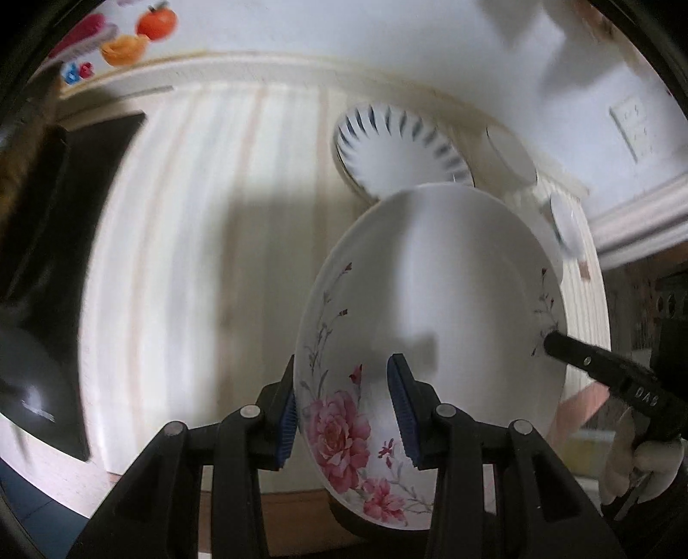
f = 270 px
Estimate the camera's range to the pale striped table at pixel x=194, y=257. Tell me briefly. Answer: 20.2 cm or so.
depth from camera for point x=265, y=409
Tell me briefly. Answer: I'd estimate 7.9 cm.
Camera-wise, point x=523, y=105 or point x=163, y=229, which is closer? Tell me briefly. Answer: Point x=163, y=229 is in front.
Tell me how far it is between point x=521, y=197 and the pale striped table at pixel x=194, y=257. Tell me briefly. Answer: Best guess: 51.8 cm.
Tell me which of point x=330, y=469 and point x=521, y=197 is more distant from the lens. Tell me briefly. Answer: It would be point x=521, y=197.
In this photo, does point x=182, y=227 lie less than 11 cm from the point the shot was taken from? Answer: No
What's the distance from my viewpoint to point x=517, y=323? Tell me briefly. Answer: Depth: 16.8 cm.
